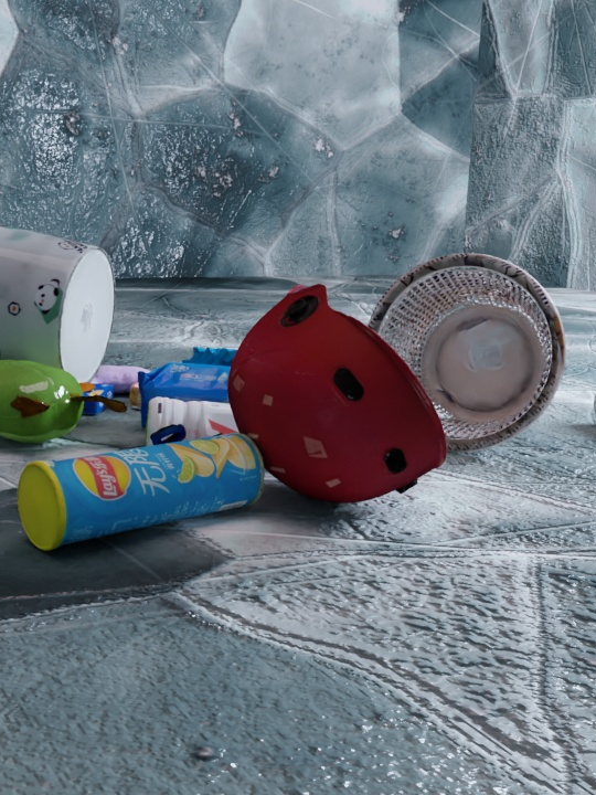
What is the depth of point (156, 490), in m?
0.826
